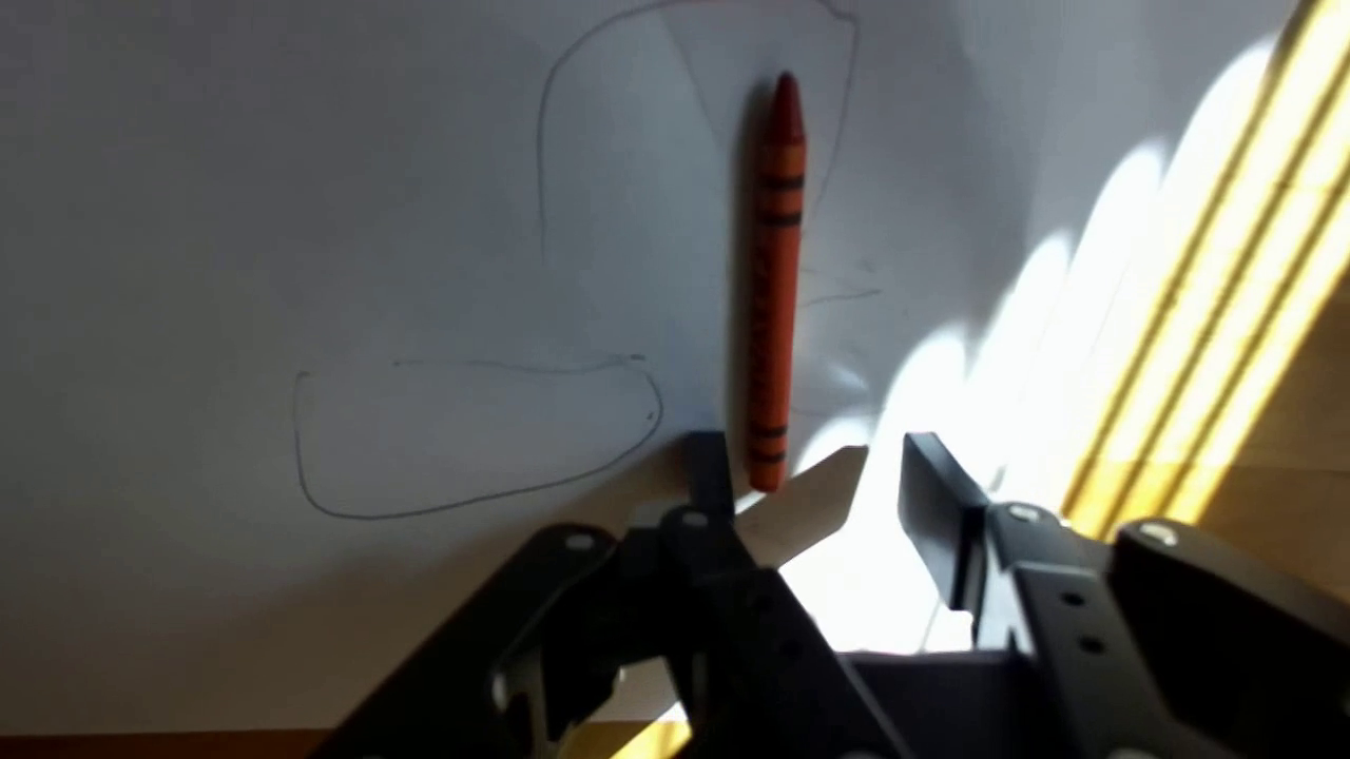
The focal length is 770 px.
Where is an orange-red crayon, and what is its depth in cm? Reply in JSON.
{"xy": [780, 180], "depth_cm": 13.6}
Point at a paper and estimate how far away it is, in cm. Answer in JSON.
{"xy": [367, 230], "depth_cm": 13.0}
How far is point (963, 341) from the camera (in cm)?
16.6
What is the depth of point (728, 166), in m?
0.14
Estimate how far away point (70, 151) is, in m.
0.12
